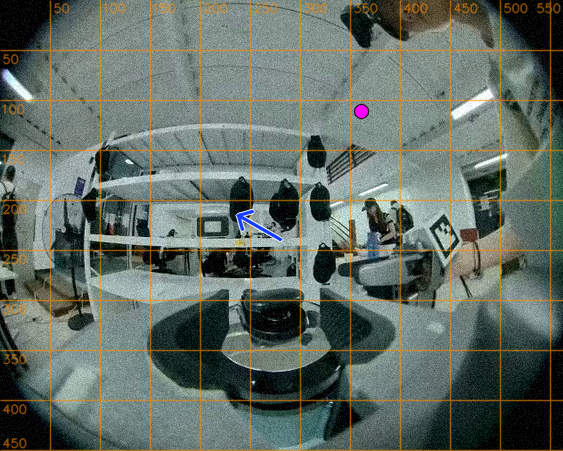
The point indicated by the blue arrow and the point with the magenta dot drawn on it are 2.4 meters apart.
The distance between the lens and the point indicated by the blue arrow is 0.8 meters.
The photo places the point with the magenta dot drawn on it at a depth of 1.6 meters.
